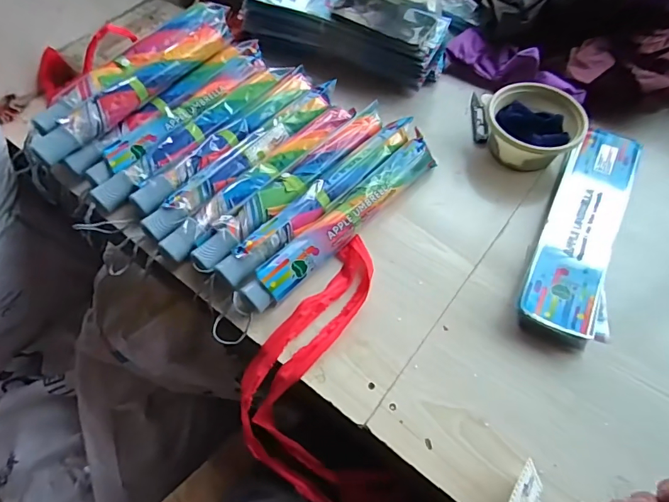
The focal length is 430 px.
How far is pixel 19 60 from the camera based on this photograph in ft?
2.232

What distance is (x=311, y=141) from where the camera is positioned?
62.9cm

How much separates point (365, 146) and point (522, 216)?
0.239 m

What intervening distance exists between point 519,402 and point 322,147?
0.413 metres

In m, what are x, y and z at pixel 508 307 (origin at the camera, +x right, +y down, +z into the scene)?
(0.206, 0.067, 0.512)

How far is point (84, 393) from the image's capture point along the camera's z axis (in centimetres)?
78.1

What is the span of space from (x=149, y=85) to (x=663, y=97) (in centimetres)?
78.2

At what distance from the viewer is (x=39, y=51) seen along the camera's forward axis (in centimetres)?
69.9

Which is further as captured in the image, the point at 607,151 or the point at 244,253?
the point at 607,151

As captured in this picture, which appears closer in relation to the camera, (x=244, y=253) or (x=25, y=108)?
(x=244, y=253)

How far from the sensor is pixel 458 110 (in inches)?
28.19

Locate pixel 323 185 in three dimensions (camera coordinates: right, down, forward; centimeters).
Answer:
(-1.5, -9.0, 58.9)

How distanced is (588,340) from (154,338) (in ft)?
2.233

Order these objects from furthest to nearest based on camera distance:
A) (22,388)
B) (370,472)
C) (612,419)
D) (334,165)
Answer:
(22,388)
(334,165)
(370,472)
(612,419)

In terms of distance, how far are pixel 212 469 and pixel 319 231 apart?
37.7 cm

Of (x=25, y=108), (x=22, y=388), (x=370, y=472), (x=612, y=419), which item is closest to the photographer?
(x=612, y=419)

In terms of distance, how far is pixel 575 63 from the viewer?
25.65 inches

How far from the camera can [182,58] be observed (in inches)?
26.53

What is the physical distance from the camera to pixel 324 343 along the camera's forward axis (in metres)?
0.512

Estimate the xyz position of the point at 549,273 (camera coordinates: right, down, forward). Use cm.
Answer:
(25.9, 2.7, 52.1)

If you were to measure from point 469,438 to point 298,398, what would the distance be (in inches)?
9.82

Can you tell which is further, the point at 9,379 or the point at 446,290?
the point at 9,379

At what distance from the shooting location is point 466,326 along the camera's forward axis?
0.517 m
